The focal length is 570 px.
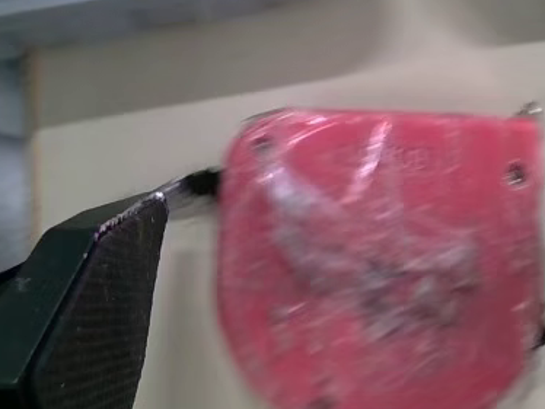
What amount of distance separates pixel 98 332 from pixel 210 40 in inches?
2.71

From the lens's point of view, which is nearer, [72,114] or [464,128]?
[464,128]

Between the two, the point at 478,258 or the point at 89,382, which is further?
the point at 478,258

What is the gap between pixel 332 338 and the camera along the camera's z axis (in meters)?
0.091

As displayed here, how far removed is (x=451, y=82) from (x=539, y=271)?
44 mm

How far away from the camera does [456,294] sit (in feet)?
0.298

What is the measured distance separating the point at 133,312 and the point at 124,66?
5.6 centimetres

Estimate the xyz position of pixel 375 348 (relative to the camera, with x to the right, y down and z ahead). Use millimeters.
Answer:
(16, 23, 91)

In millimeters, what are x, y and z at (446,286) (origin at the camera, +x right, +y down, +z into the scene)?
(28, 13, 91)

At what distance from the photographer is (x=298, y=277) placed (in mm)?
93

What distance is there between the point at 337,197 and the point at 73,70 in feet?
0.209

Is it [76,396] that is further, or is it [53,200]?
[53,200]

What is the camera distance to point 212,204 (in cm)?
11.4

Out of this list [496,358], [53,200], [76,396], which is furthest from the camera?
[53,200]

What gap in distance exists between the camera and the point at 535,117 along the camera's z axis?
113 millimetres

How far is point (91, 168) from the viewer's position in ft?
0.382

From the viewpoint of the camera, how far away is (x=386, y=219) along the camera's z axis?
9.3 cm

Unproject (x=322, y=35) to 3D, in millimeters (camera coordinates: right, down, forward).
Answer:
(11, -36, 117)

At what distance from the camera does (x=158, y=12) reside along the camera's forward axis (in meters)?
0.109

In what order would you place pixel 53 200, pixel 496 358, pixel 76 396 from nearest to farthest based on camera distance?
1. pixel 76 396
2. pixel 496 358
3. pixel 53 200

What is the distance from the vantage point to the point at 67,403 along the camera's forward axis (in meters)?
0.065

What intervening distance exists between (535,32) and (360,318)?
7.3 centimetres
